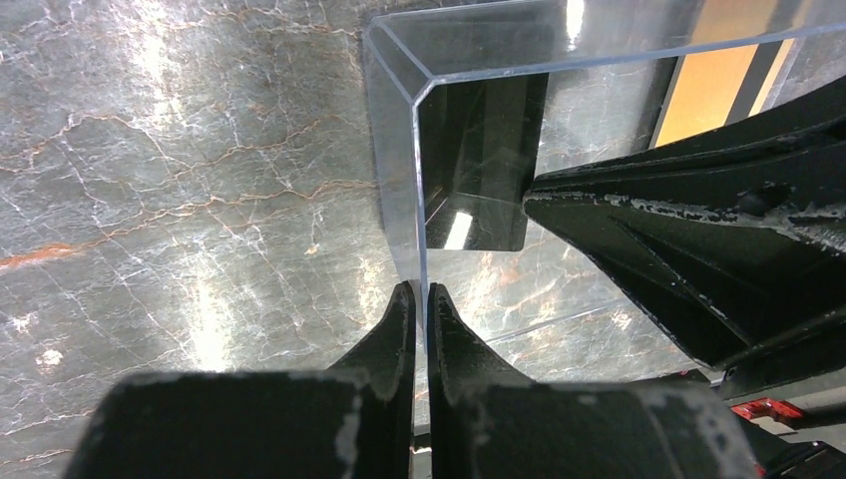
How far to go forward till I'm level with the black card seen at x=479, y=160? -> approx. 0.034 m
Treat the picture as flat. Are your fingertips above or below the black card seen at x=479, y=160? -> below
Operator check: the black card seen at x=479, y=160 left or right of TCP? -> right
